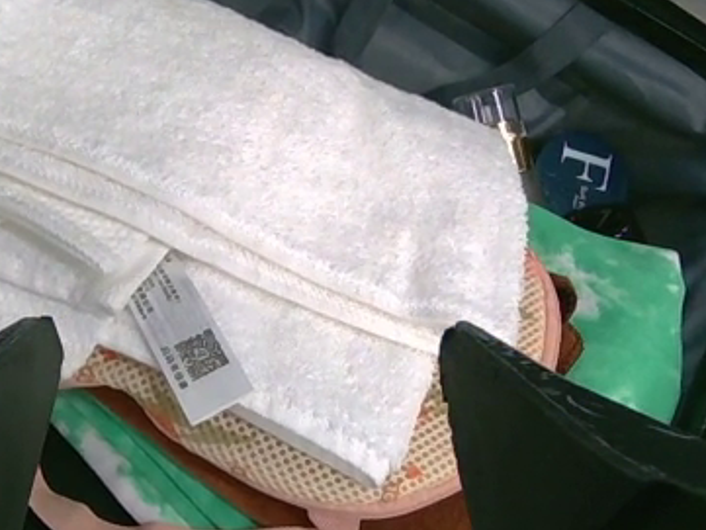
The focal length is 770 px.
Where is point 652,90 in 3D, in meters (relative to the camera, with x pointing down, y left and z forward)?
(-0.099, -0.168, 0.451)

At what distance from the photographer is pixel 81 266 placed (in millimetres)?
265

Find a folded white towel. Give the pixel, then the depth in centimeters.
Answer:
(175, 137), 29.5 centimeters

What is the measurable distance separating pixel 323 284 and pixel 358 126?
0.09 metres

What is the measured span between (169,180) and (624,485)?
232 millimetres

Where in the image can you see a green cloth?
(605, 311)

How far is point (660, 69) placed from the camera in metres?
0.45

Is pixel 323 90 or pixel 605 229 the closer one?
pixel 323 90

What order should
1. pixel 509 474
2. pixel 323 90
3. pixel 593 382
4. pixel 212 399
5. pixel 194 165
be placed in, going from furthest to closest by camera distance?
pixel 593 382
pixel 323 90
pixel 194 165
pixel 212 399
pixel 509 474

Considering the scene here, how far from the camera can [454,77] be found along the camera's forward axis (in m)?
0.48

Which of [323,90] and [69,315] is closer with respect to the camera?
[69,315]

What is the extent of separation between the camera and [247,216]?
29.3 centimetres

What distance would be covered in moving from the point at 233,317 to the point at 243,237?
0.104 feet

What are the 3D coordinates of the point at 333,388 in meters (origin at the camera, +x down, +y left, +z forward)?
(0.045, 0.008, 0.281)

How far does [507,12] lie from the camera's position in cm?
44.9

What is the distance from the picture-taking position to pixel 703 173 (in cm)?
45.8

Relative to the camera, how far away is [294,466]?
0.916ft

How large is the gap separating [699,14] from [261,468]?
496 millimetres

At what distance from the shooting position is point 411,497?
0.29 metres
